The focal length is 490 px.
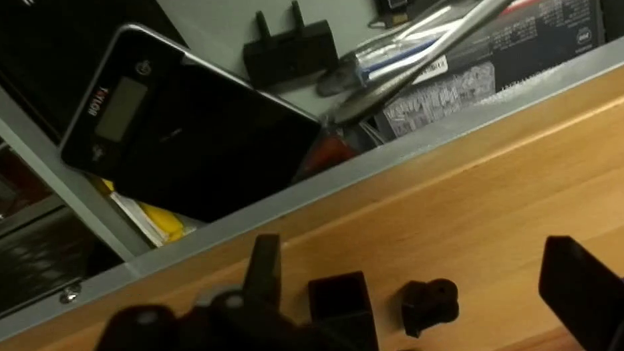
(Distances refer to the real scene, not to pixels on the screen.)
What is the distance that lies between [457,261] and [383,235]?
0.230 feet

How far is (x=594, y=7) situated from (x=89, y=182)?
1.556 feet

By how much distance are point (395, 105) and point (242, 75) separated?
0.143 m

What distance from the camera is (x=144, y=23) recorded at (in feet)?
1.320

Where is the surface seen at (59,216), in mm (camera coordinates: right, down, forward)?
(-316, 52, 619)

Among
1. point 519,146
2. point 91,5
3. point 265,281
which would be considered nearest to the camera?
point 265,281

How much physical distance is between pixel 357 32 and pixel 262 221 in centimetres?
19.1

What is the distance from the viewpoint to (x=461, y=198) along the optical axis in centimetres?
35.6

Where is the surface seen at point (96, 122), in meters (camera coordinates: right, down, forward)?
(-0.184, -0.045, 0.424)

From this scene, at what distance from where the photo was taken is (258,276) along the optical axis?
129 millimetres

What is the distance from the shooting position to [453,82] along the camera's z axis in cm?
43.7

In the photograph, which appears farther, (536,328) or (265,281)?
(536,328)

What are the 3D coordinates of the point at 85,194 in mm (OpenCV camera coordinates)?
(-207, 17, 452)

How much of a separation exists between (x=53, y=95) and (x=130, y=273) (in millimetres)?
165

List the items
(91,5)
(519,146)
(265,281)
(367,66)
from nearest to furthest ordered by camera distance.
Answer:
(265,281) < (519,146) < (91,5) < (367,66)

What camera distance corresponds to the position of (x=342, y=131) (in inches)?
17.63

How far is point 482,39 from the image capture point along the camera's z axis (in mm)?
420

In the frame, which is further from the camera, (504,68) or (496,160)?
(504,68)

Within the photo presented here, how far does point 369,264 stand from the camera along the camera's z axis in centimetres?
38.4

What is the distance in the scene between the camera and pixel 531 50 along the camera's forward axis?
42.7 cm

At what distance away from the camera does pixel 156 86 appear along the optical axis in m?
0.413

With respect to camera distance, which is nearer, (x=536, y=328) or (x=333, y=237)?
(x=333, y=237)

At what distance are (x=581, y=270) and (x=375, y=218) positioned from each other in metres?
0.226
